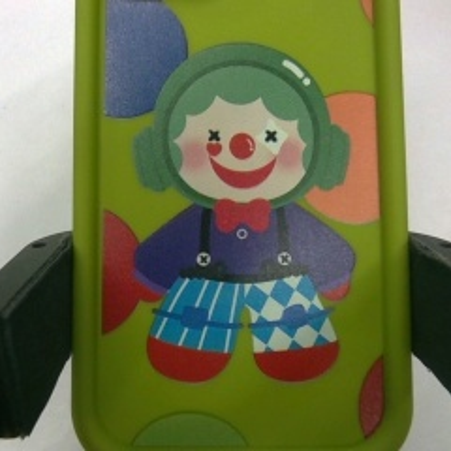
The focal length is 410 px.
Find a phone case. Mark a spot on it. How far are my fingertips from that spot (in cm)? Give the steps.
Where the fingertips would meet: pixel (237, 252), depth ~ 11.4 cm
Phone case: pixel (243, 341), depth ~ 8.2 cm
Forward = object depth - fingertip depth = 8.2 - 11.4 = -3.2 cm
Right of the fingertips ~ -0.1 cm
Down from the fingertips ~ 1.6 cm
Total distance = sqrt(forward**2 + right**2 + down**2) = sqrt((-3.2)**2 + (-0.1)**2 + 1.6**2) = 3.6 cm
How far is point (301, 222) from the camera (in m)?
0.083
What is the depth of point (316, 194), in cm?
8.4
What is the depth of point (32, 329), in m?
0.067
